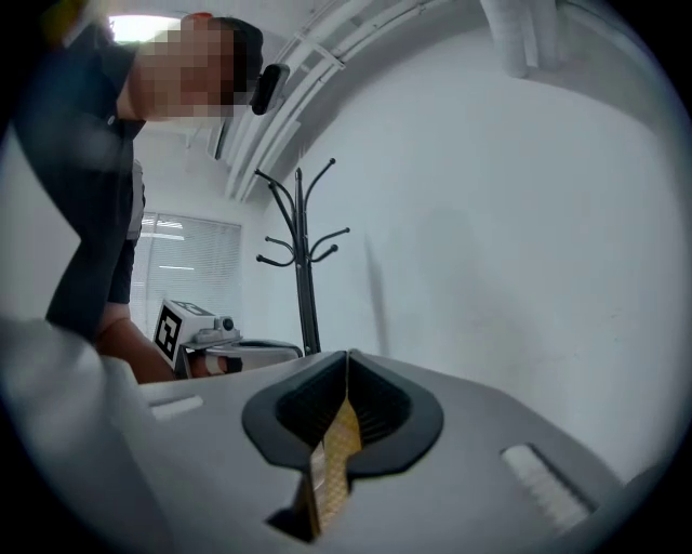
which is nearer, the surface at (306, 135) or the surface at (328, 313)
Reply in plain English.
Looks like the surface at (328, 313).
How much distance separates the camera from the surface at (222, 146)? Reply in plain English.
Close to 120.6 centimetres.
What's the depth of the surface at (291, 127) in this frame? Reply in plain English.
The depth is 115.6 centimetres.
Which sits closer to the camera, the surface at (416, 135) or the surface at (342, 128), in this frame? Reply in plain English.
Closer: the surface at (416, 135)
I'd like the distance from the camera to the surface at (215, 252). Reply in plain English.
Somewhere near 161.6 centimetres.
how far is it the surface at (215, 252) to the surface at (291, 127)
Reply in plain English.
Roughly 158.4 centimetres in a straight line.
